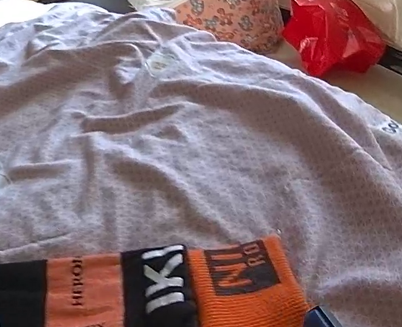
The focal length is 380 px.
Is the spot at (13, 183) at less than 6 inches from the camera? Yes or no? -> no
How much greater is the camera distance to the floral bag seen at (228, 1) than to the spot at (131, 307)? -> 41.5 inches
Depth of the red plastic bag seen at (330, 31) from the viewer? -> 43.5 inches
